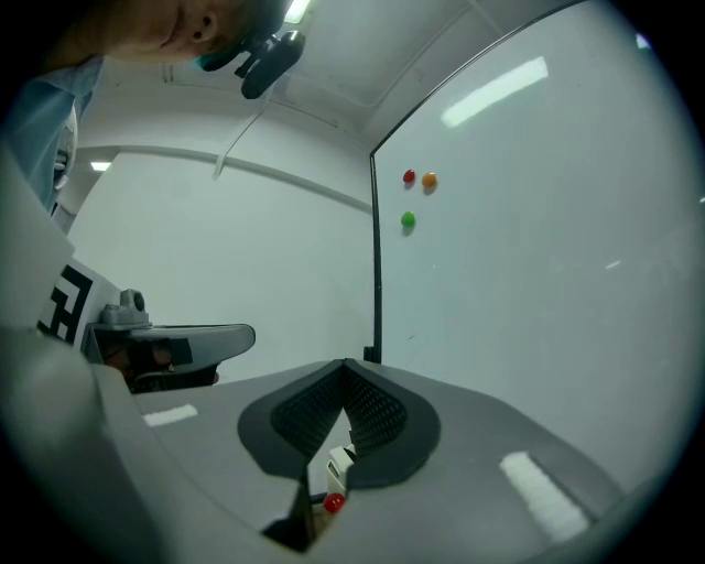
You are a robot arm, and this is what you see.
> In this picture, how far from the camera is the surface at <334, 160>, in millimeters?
1180
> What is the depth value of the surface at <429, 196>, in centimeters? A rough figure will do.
25
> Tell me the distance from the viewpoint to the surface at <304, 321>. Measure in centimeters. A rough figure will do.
83
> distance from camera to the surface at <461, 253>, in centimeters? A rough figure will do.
19
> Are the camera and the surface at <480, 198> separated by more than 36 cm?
No
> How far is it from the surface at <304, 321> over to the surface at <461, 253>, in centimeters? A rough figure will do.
78
